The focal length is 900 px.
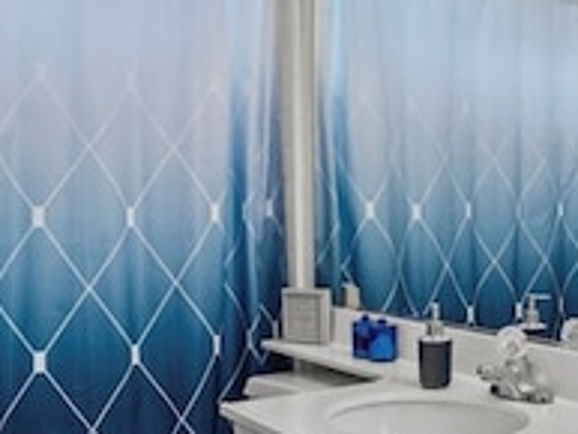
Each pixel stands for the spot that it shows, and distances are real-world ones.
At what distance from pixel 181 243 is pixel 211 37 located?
22.1 inches

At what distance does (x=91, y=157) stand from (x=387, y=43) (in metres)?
0.79

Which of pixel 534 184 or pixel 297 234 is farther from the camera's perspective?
pixel 297 234

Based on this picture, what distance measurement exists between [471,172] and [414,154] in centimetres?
21

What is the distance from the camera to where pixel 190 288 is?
2.54m

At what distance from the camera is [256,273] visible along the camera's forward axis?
2601mm

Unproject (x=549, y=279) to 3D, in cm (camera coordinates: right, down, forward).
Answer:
(54, 13, 183)

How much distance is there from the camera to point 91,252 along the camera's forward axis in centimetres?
246

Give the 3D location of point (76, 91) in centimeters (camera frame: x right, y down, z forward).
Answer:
(-50, -31, 244)

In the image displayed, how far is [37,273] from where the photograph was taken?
2427 millimetres

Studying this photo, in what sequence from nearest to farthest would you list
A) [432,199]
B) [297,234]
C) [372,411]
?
[372,411] < [432,199] < [297,234]

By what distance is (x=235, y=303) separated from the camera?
259 centimetres

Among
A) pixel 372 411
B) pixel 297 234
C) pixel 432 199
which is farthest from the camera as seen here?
pixel 297 234

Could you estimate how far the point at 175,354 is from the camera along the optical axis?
2.54 meters

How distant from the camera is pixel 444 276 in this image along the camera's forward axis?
2.17 metres

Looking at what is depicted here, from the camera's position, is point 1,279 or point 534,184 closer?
point 534,184

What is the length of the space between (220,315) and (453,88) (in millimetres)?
905

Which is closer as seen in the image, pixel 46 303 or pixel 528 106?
pixel 528 106

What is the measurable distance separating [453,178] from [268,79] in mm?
711

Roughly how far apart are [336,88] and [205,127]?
1.20ft

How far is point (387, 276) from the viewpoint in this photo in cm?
235

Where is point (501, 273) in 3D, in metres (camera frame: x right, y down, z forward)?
(0.48, 0.13, 1.99)

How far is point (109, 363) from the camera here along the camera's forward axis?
2.48 metres
